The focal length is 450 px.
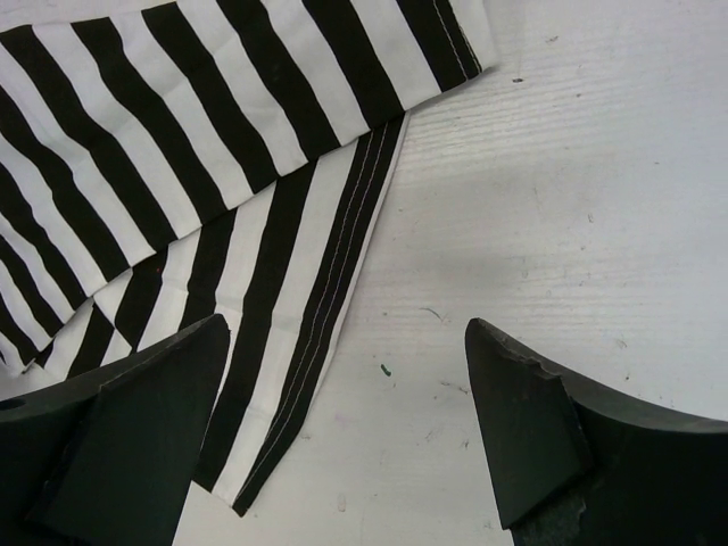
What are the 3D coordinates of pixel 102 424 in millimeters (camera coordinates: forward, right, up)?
(79, -47, -26)

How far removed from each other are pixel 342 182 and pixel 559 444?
0.602 feet

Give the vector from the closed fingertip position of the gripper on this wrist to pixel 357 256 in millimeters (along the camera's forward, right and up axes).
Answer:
(95, 3, 29)

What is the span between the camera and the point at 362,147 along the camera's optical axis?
23.0 centimetres

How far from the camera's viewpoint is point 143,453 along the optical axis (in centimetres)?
9.4

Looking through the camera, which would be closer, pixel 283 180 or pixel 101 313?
pixel 283 180

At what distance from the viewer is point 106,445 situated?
8.0cm

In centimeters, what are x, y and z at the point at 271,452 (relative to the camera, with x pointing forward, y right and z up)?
(29.3, -6.1, -11.4)

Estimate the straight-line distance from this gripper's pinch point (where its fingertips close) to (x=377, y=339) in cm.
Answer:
10.9

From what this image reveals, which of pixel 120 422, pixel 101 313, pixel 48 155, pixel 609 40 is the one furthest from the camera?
pixel 101 313

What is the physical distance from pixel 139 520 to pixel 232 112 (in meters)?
0.205

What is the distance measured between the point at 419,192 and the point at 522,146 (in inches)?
2.13

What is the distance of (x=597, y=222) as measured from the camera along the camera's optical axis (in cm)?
21.2

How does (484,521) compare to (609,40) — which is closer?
(609,40)

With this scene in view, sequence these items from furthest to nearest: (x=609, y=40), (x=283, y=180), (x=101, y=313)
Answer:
(x=101, y=313) → (x=283, y=180) → (x=609, y=40)

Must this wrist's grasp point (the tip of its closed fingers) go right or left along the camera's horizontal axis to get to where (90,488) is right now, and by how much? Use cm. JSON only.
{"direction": "left", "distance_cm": 4.1}

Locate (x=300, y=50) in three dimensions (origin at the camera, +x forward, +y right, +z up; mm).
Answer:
(224, -32, 116)

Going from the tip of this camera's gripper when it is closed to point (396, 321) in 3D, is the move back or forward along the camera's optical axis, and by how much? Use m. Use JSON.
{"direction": "forward", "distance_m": 0.101}

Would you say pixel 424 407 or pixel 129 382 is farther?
pixel 424 407

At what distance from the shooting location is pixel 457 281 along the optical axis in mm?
236

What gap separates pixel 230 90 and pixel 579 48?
17.3 centimetres

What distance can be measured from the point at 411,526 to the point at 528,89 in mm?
262

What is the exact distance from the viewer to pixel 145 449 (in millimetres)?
94

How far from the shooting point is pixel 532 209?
0.218 m

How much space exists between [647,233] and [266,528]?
0.991ft

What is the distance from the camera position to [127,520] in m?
0.088

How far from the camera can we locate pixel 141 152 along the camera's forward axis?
0.261m
